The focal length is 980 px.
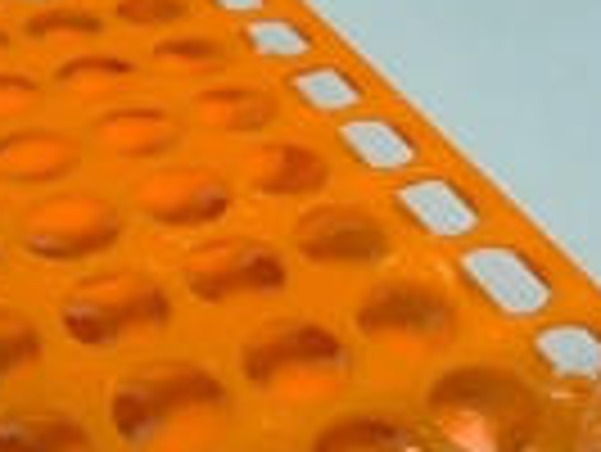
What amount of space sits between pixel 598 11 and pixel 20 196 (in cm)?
26.1

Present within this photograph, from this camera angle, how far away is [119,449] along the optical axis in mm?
149

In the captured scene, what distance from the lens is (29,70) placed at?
8.61 inches

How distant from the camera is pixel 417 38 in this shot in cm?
34.0

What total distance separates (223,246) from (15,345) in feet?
0.136

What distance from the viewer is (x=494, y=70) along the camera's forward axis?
0.331 meters

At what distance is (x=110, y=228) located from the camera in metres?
0.187

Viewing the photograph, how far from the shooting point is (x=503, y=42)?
13.60 inches

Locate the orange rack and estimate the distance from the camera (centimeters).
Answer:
(142, 210), 18.8 centimeters

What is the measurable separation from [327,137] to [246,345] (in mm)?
61

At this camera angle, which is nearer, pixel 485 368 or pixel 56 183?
pixel 485 368

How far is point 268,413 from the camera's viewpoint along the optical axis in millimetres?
156

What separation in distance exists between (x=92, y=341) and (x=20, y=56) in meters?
0.083

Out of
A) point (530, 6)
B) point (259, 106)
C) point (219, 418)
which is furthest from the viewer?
point (530, 6)

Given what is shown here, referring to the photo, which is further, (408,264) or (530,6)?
(530,6)

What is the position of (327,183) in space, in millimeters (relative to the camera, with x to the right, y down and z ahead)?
(6, -9, 199)

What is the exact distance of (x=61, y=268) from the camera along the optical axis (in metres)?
0.175

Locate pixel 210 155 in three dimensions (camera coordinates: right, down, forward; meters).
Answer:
(-0.018, -0.015, 0.203)
